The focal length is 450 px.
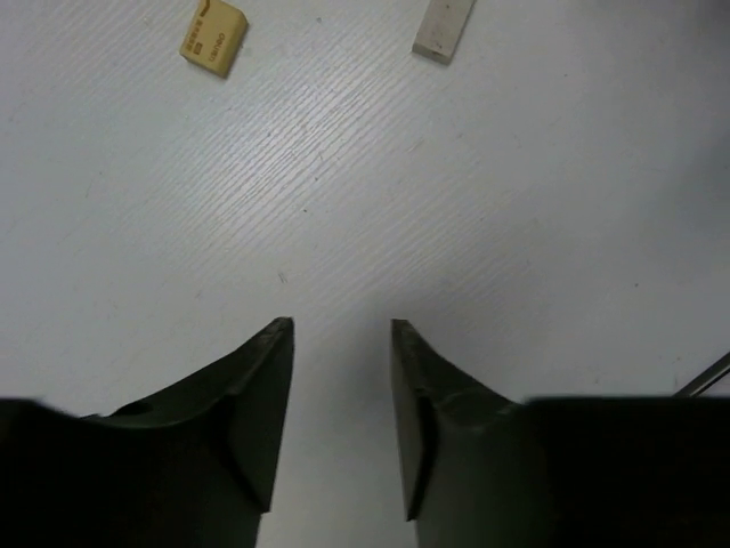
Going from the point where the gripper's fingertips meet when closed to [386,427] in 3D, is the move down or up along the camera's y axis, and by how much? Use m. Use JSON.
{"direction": "down", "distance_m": 0.071}

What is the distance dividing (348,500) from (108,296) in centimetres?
18.5

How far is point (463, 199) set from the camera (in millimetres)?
246

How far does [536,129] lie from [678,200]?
89 mm

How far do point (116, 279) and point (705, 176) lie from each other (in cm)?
33.3

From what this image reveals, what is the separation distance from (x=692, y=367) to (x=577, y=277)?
0.089 metres

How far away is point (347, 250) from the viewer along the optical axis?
250 mm

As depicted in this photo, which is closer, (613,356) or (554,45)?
(554,45)

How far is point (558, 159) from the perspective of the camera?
0.797ft

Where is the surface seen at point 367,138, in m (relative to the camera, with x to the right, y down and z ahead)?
(0.006, -0.075, 0.242)

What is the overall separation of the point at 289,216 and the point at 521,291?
13.7 centimetres

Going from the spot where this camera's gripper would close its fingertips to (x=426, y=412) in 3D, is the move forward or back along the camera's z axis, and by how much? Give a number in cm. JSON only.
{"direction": "back", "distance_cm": 7.5}

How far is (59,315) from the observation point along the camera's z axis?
0.254m

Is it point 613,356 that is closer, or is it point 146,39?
point 146,39

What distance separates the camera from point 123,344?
0.842 ft

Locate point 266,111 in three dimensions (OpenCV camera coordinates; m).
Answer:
(-0.048, -0.090, 0.240)

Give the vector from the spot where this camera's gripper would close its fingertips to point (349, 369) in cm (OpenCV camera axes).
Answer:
(0.1, 3.6, 10.9)

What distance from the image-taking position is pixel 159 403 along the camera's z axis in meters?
0.077

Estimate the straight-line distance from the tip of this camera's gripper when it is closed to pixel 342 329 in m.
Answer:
0.107

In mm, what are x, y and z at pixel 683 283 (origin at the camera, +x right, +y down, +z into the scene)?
(186, 3, 252)

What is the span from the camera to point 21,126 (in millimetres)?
241

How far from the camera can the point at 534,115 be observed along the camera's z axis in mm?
240

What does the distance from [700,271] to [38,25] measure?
38.6cm

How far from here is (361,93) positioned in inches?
9.40
